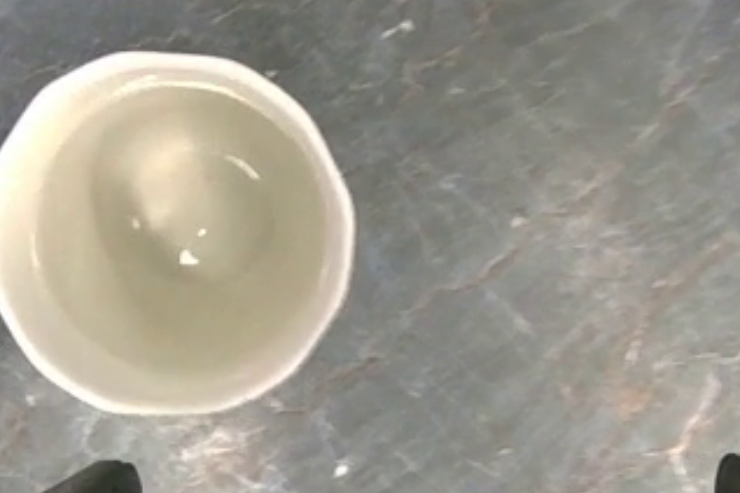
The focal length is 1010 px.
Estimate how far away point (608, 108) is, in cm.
34.6
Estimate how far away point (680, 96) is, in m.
0.35
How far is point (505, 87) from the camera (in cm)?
34.0
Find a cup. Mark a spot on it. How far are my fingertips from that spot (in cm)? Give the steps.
Where the fingertips would meet: at (422, 476), depth ≈ 14.9 cm
Cup: at (155, 223), depth ≈ 32.5 cm
Ahead = object depth - fingertip depth = 32.5 - 14.9 = 17.6 cm
Right of the fingertips ≈ -8.9 cm
Down from the fingertips ≈ -5.9 cm
Straight-line distance = √(ahead² + right² + down²) = √(17.6² + (-8.9)² + (-5.9)²) = 20.6 cm
